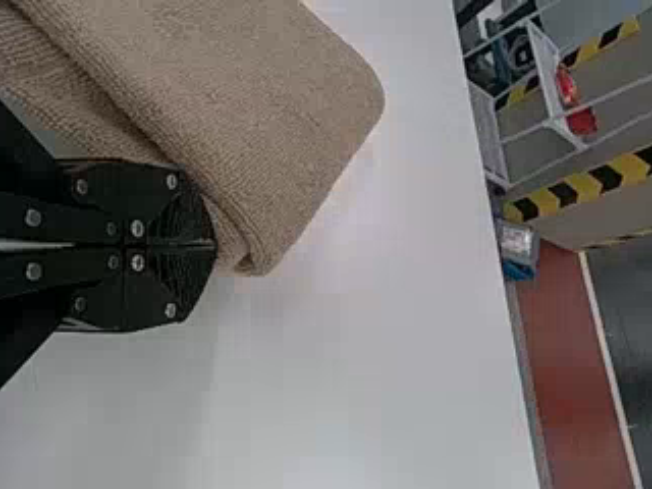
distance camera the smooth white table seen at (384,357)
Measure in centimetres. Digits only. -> 29
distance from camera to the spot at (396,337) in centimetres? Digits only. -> 30
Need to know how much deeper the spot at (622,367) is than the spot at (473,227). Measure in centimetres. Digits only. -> 217
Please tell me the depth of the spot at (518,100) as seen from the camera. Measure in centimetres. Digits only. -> 220
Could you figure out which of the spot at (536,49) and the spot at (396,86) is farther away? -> spot at (536,49)
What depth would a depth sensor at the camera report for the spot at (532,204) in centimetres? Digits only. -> 204
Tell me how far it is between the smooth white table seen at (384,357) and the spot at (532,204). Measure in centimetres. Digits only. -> 201
